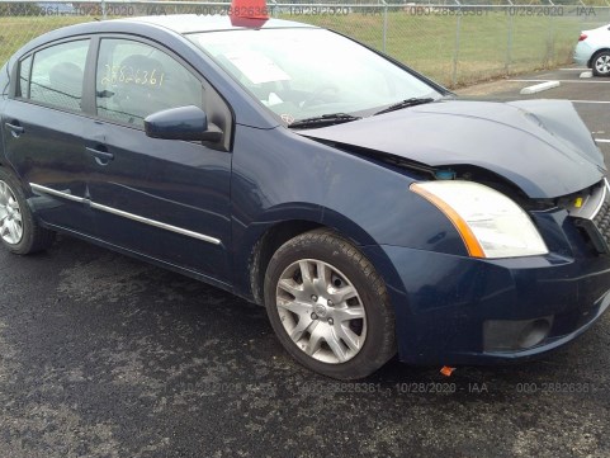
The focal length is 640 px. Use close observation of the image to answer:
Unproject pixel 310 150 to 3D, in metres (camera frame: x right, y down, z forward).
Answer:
(0.02, -0.34, 2.76)

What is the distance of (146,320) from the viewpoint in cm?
350

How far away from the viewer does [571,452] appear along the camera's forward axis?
239cm

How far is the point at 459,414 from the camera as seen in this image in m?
2.63

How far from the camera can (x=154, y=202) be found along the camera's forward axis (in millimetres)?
3328

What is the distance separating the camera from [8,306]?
3.71m

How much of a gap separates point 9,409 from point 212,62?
1.85 meters

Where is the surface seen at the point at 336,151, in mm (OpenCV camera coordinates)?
(133, -326, 2704)

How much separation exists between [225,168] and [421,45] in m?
12.4

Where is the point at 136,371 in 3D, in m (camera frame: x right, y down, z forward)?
(-0.80, 0.67, 3.00)

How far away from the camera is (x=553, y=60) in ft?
57.5

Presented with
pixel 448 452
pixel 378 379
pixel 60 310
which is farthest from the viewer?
pixel 60 310

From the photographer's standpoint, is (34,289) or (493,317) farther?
(34,289)

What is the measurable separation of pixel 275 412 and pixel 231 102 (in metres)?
1.43

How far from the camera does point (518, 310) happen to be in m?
2.44

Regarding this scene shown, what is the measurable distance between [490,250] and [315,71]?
5.20 feet

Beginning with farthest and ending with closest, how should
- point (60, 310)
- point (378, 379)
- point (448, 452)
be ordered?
point (60, 310)
point (378, 379)
point (448, 452)

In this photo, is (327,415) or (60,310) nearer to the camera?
(327,415)

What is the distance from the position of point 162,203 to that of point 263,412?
1.23 m

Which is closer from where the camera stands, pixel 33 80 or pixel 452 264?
pixel 452 264

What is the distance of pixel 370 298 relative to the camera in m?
2.61

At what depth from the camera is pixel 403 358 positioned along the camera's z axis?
2.63 metres

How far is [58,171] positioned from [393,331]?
235cm
